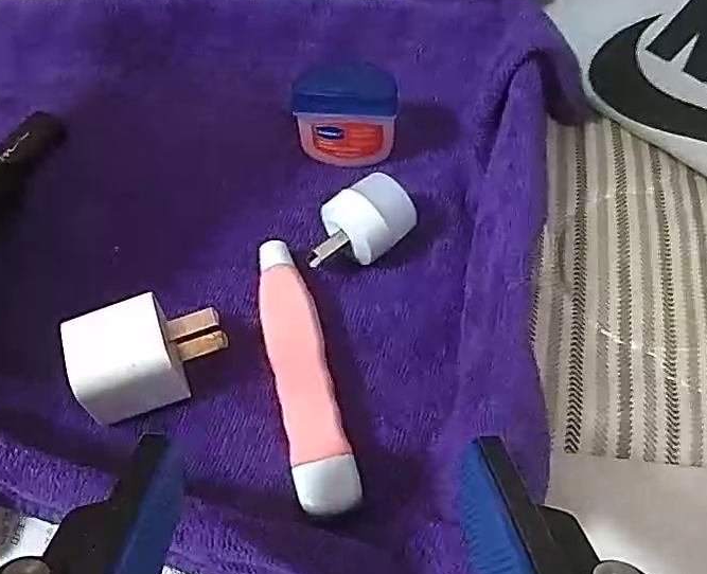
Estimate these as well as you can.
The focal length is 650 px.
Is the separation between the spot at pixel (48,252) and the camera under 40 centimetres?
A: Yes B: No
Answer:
A
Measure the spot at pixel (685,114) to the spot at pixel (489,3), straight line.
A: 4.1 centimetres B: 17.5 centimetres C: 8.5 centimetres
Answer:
C
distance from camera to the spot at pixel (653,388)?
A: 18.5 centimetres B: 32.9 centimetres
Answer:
A
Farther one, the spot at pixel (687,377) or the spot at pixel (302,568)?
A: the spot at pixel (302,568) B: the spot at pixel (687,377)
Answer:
B
